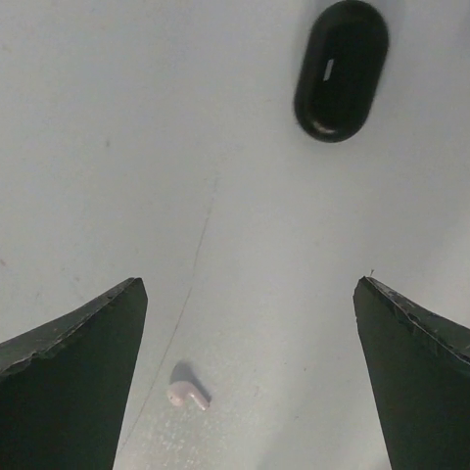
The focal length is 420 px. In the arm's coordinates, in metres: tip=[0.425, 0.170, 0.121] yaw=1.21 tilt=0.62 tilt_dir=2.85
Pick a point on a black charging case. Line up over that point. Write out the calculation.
Black charging case: at (341, 70)
Going straight down, the gripper lands at: (259, 218)
Error right in the image ≈ 0.041 m
Error up in the image ≈ 0.079 m
Image right, in the arm's axes = (cos(yaw), sin(yaw)) = (cos(1.21), sin(1.21)) = (0.353, 0.936)
Image up, in the arm's axes = (-sin(yaw), cos(yaw)) = (-0.936, 0.353)
Move = error right * image right + error up * image up = 0.041 * (0.353, 0.936) + 0.079 * (-0.936, 0.353) = (-0.059, 0.066) m
Target = tip + move = (0.425, 0.170) + (-0.059, 0.066) = (0.366, 0.236) m
Length of the move = sqrt((-0.059)^2 + 0.066^2) = 0.089 m
Lined up before moving (within 0.02 m)? 0.089 >= 0.02, so no
